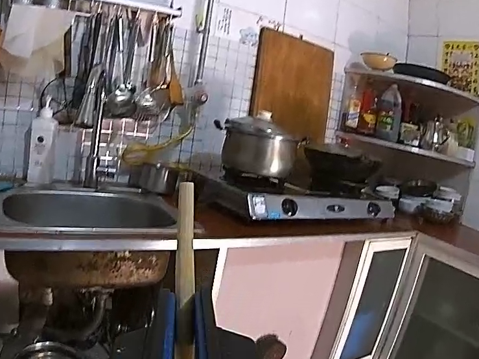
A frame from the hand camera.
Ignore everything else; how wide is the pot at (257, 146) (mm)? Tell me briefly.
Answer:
Something like 235 mm.
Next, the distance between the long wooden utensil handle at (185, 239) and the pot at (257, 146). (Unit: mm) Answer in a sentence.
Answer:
That's roughly 1093 mm.
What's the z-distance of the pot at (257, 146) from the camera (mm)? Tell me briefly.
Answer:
About 1192 mm from the camera.
